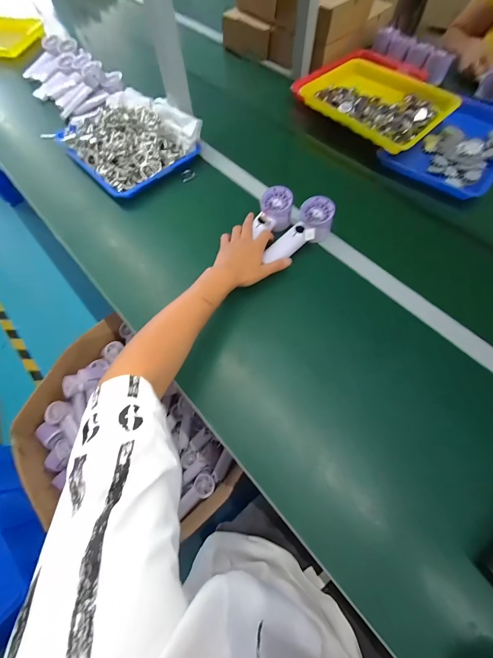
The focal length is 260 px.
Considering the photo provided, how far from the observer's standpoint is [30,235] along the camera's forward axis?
2.004 m

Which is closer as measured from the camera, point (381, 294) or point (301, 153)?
point (381, 294)

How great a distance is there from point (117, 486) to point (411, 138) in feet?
2.808

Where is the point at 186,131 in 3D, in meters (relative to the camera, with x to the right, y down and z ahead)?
(-0.139, -0.459, 0.614)

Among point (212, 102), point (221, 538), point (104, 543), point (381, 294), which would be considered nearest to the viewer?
point (104, 543)

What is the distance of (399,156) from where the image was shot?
0.645 m

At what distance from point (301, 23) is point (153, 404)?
3.310ft

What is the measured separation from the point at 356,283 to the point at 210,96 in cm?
77.7

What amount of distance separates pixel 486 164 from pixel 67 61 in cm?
117.9

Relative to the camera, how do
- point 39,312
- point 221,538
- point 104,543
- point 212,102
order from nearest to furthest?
point 104,543, point 221,538, point 212,102, point 39,312

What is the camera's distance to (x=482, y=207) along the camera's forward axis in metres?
0.584

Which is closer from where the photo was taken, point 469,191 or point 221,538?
point 221,538

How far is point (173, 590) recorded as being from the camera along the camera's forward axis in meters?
0.155

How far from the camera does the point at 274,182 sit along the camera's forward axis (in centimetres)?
96.9

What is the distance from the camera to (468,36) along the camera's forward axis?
2.754 ft

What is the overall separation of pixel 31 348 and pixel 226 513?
233.4cm

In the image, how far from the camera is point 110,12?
1.571 meters

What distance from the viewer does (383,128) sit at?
631 millimetres

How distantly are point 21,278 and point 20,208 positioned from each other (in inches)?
21.02

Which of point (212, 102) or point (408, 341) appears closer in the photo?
point (408, 341)

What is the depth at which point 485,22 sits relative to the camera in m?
0.787

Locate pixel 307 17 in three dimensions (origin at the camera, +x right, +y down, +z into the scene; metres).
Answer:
(0.159, -0.805, 0.685)

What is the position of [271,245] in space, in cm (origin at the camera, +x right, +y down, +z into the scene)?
(5.0, -16.8, 53.4)
